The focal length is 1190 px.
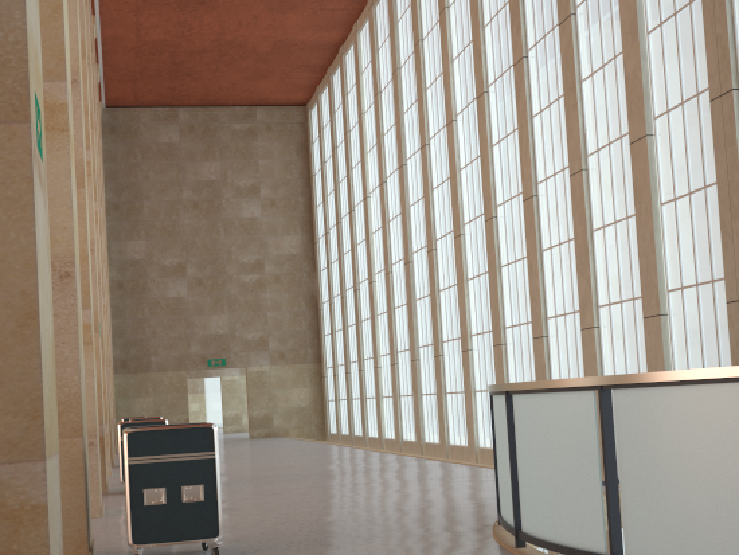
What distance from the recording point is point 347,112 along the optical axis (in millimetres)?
52681

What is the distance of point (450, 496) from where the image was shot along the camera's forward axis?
1951 cm

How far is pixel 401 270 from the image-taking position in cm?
4430

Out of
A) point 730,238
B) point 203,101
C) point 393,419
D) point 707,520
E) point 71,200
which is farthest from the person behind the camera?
point 203,101

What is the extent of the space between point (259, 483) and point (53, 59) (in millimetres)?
13985

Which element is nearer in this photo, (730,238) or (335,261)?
(730,238)

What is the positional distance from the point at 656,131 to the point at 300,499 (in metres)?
9.76

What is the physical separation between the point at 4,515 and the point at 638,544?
17.3 feet

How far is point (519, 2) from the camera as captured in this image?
2999cm

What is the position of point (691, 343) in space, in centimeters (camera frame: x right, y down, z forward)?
(595, 122, 2184)

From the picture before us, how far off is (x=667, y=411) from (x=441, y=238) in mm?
29071

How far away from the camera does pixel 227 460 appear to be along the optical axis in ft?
126

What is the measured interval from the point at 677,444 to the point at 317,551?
5.40 m

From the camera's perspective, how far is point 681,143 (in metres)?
22.0

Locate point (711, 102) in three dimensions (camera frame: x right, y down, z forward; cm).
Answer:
(590, -301, 2052)

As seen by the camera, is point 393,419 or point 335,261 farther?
point 335,261

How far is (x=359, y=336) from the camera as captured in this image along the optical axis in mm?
51809

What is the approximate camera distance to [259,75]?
188 feet

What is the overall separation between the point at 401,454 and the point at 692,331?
14.3 meters

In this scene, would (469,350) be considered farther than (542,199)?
Yes

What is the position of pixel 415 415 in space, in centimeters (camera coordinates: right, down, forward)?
(166, 495, 4230)

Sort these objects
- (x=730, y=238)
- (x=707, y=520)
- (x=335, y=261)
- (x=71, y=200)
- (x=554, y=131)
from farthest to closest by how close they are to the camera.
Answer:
(x=335, y=261) → (x=554, y=131) → (x=730, y=238) → (x=71, y=200) → (x=707, y=520)

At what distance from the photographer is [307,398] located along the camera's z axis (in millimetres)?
61720
